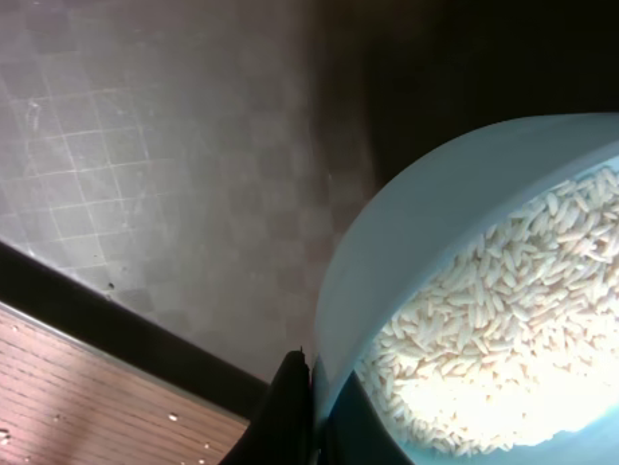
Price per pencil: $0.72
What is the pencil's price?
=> $0.72
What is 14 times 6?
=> 14 times 6 is 84.
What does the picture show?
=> A light blue bowl of white rice grains rests on a chequered surface with a dark edge, with black gripper fingertips at the bowl's rim and wood grain in the corner.
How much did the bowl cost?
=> Can't tell from the photo.
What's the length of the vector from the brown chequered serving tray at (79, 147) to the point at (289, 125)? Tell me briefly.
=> Best guess: 2.8 inches.
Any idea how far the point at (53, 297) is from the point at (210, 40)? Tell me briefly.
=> Just about 4.4 inches.
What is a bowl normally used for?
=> It is used for holding or serving food.
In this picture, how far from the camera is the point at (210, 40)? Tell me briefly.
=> About 5.4 inches.
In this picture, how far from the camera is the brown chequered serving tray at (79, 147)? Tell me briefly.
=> Roughly 5.7 inches.
